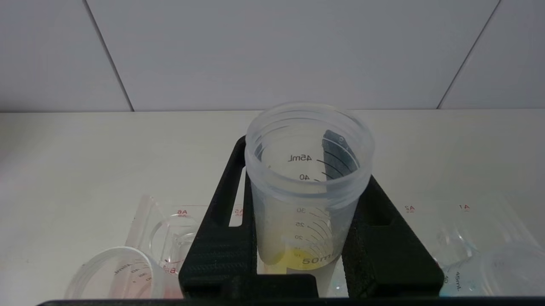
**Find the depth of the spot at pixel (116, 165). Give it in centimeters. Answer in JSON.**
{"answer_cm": 29.8}

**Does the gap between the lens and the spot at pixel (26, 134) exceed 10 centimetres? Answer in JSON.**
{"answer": true}

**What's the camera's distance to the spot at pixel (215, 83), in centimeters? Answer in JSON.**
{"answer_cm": 32.7}

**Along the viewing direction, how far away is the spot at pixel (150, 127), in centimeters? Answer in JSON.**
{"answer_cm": 33.7}

